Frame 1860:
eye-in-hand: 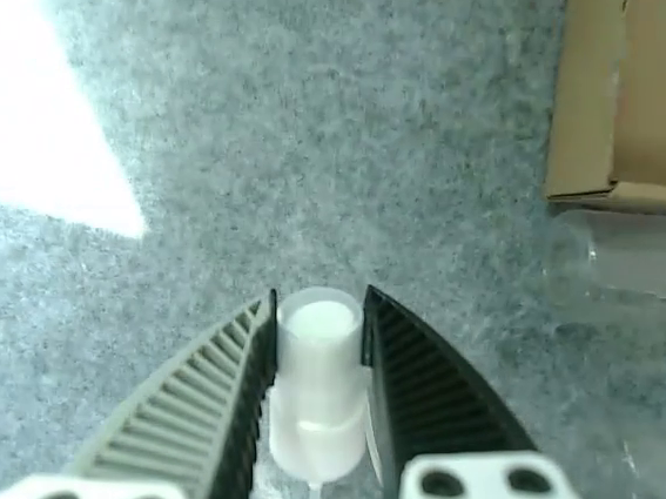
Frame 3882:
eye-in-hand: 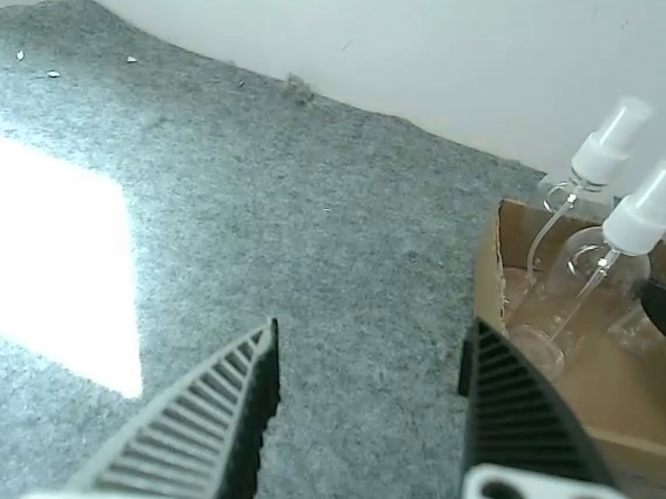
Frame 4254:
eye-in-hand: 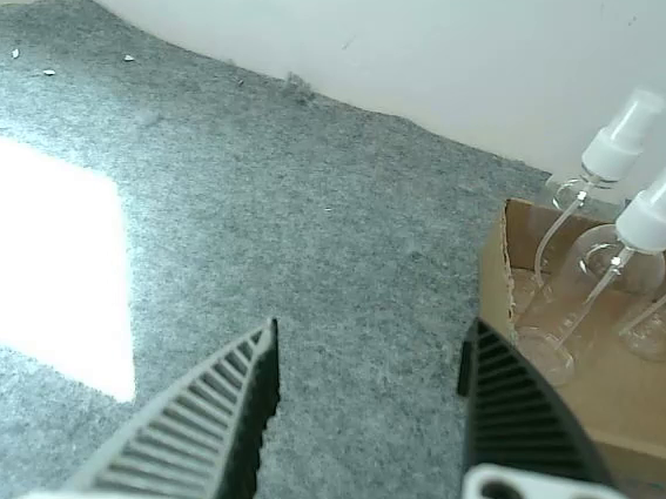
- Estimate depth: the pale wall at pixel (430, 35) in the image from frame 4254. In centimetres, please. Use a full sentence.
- The distance from the camera to the pale wall at pixel (430, 35) in the image from frame 4254 is 43.8 cm.
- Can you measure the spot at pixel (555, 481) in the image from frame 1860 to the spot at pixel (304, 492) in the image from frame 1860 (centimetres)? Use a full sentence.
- The distance separating the spot at pixel (555, 481) in the image from frame 1860 and the spot at pixel (304, 492) in the image from frame 1860 is roughly 17.2 cm.
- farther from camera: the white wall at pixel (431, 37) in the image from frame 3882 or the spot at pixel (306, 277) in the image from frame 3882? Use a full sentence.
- In terms of distance to the camera, between the white wall at pixel (431, 37) in the image from frame 3882 and the spot at pixel (306, 277) in the image from frame 3882 the larger belongs to the white wall at pixel (431, 37) in the image from frame 3882.
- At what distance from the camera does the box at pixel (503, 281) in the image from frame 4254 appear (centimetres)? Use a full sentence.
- Relative to the camera, the box at pixel (503, 281) in the image from frame 4254 sits at a depth of 29.3 cm.
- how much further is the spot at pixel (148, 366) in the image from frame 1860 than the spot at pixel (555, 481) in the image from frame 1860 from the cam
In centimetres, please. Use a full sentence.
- The extra depth of the spot at pixel (148, 366) in the image from frame 1860 over the spot at pixel (555, 481) in the image from frame 1860 is 16.0 cm.
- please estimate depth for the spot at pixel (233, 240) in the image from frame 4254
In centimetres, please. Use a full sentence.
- Measured from the camera, the spot at pixel (233, 240) in the image from frame 4254 is 35.0 cm away.
